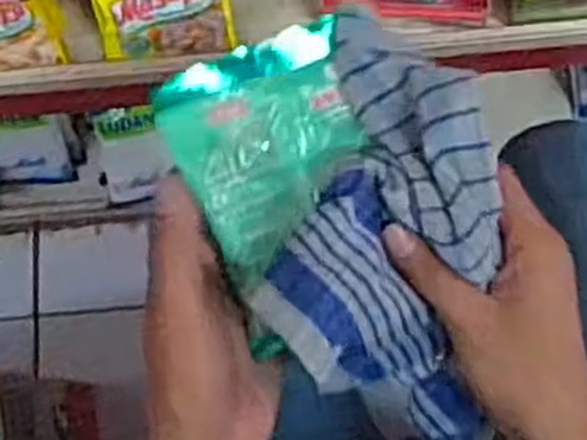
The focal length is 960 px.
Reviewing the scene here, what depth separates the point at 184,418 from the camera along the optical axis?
44.8cm

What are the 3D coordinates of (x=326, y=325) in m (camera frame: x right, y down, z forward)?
(0.015, 0.047, 0.434)

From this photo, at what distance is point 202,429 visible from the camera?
17.76 inches

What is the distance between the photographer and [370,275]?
0.442 metres

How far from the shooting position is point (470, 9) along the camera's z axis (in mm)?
626

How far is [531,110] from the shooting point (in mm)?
1066

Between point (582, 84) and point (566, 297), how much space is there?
59.2 cm

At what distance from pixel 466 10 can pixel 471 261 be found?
24.5 centimetres

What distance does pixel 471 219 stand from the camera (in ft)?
1.430

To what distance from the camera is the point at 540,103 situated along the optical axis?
106.0 centimetres

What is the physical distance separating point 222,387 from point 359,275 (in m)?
0.082

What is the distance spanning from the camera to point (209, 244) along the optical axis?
47.2cm

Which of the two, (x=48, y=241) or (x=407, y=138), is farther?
(x=48, y=241)

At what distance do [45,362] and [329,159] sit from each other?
2.438ft

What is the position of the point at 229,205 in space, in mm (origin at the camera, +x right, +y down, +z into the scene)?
(-31, -7, 469)

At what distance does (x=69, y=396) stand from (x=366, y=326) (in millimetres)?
596

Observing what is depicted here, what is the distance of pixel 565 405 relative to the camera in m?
0.455

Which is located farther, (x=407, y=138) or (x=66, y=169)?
(x=66, y=169)

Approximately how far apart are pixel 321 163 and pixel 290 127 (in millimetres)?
23

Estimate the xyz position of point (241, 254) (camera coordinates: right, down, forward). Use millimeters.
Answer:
(-25, 16, 471)
